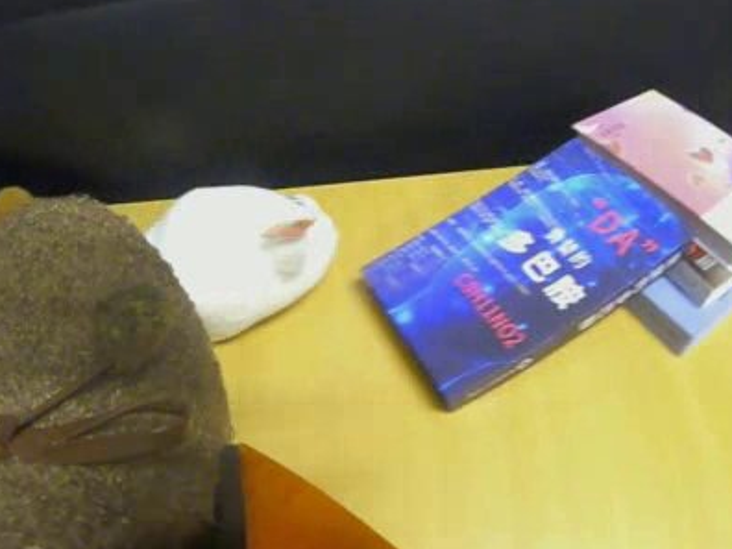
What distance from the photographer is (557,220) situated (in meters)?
0.52

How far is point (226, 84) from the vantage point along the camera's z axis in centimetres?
64.2

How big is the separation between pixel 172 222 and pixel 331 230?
0.476ft

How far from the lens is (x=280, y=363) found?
519 millimetres

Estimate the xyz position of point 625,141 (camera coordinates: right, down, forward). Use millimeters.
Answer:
(280, -146, 584)

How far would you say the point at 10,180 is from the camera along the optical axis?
0.69 metres

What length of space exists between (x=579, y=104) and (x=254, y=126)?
0.44 meters

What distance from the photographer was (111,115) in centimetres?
64.3

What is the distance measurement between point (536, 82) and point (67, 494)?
75.9 centimetres

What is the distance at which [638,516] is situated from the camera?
404 mm

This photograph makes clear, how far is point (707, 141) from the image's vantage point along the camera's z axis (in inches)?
22.84

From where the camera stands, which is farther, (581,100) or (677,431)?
(581,100)

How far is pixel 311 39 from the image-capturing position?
2.033 feet

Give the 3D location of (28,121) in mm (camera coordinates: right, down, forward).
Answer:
(-402, -210, 627)

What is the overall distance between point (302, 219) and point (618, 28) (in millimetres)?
532

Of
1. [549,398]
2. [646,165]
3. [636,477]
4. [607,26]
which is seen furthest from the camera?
[607,26]

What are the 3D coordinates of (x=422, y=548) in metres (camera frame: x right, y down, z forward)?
(0.053, 0.226, 0.400)

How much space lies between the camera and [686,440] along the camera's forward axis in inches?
17.56

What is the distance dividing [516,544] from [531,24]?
2.044 ft

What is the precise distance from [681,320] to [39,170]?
29.93 inches

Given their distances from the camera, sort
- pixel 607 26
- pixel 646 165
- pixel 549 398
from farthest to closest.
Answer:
pixel 607 26 → pixel 646 165 → pixel 549 398

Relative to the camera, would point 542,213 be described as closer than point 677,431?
No

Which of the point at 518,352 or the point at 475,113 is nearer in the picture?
the point at 518,352
